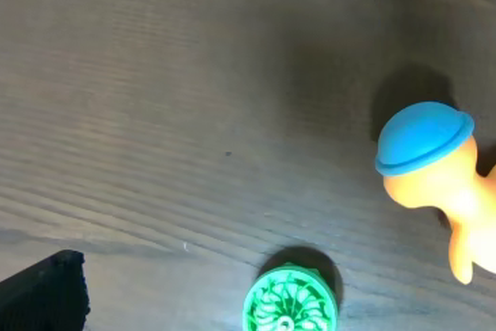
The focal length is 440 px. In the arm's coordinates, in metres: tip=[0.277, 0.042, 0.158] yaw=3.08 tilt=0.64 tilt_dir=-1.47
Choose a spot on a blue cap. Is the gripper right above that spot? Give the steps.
Blue cap: pixel (426, 132)
Going straight down, the gripper lands at: (320, 225)
Error right in the picture ≈ 0.053 m
Error up in the picture ≈ 0.048 m
Picture right, in the arm's axes = (cos(yaw), sin(yaw)) = (cos(3.08), sin(3.08)) = (-0.998, 0.062)
Picture up, in the arm's axes = (-sin(yaw), cos(yaw)) = (-0.062, -0.998)
Move = error right × picture right + error up × picture up = 0.053 × (-0.998, 0.062) + 0.048 × (-0.062, -0.998) = (-0.056, -0.045) m
Goal = tip + move = (0.277, 0.042) + (-0.056, -0.045) = (0.221, -0.003) m
Length of the move = √((-0.056)² + (-0.045)²) = 0.072 m
Lined up (within 0.02 m)? 0.072 ≥ 0.02, so no
